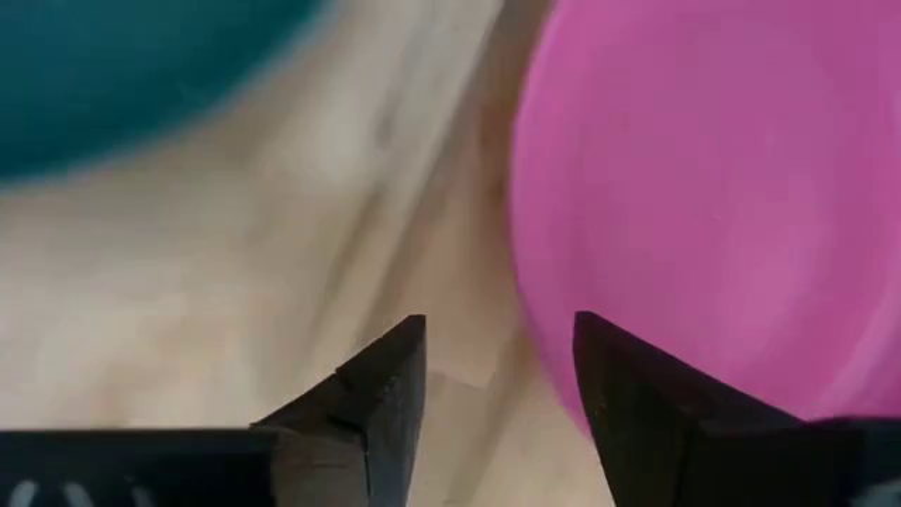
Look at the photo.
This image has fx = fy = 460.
planar fingertip move to the pink plate at column 708, row 148: 3 in right, then 1 in up
the dark teal plate at column 117, row 65 left/right of gripper: left
up/down move to align with the dark teal plate at column 117, row 65 (tool frame): 2 in up
the pink plate at column 708, row 148 camera depth: 6 in
the dark teal plate at column 117, row 65 depth value: 4 in
